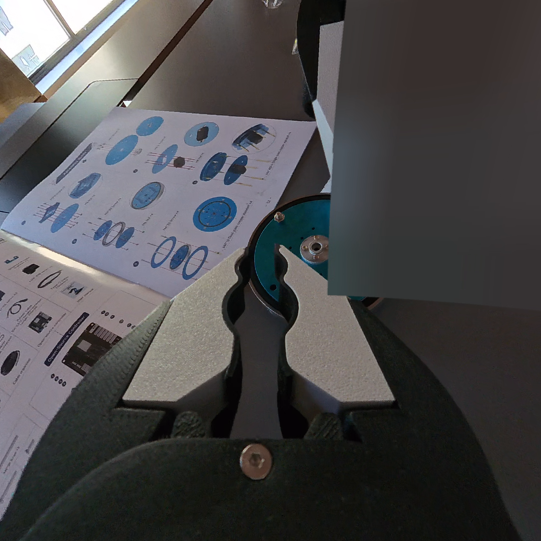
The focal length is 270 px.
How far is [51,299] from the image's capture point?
20.6 centimetres

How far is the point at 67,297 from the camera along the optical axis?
8.11 inches

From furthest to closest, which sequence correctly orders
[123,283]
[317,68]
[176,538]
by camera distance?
[123,283] → [317,68] → [176,538]

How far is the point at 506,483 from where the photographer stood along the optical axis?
0.121 metres

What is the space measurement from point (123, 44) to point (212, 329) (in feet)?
2.002

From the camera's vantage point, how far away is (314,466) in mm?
49

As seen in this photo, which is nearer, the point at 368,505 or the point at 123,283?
the point at 368,505

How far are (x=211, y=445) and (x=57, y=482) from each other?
0.029 m

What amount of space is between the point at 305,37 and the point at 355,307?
0.533ft

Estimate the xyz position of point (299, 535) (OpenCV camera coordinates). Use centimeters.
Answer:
(0.4, 4.1, 4.1)

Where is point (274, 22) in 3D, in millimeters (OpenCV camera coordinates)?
(5, -350, 388)

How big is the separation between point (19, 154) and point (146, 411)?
1.539 ft

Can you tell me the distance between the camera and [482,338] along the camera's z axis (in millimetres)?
151

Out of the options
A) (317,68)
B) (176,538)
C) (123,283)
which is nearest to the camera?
(176,538)

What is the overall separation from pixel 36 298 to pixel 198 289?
0.626ft

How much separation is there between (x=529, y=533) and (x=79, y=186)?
0.416 m

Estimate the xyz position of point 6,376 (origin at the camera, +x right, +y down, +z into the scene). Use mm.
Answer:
(-182, 73, 181)

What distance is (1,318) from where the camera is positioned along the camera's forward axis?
203mm

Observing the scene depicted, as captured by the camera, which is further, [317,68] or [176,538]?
[317,68]

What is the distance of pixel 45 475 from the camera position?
5.0cm

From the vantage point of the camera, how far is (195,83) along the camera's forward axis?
0.353 metres

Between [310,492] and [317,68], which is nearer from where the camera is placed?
[310,492]

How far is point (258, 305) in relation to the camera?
186mm
